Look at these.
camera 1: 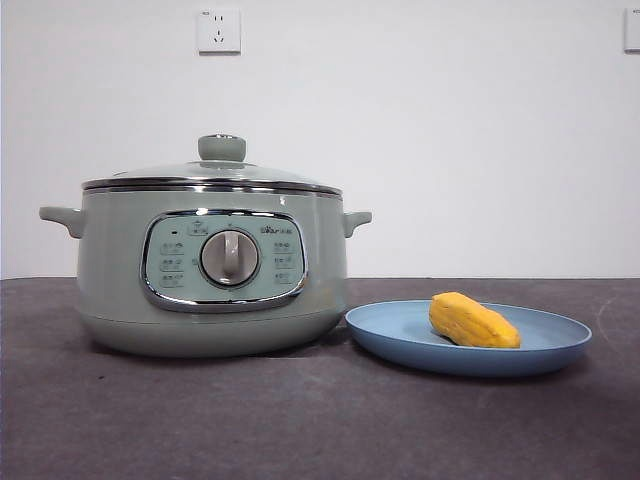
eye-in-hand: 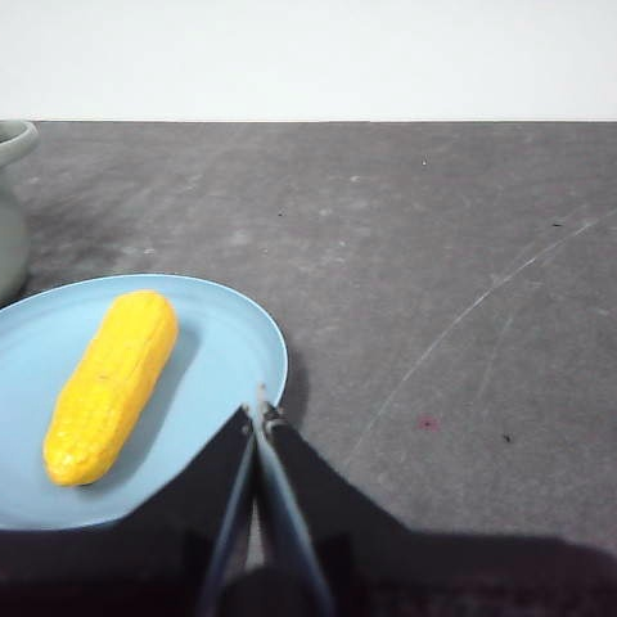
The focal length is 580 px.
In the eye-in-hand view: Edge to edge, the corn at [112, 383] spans 38 mm.
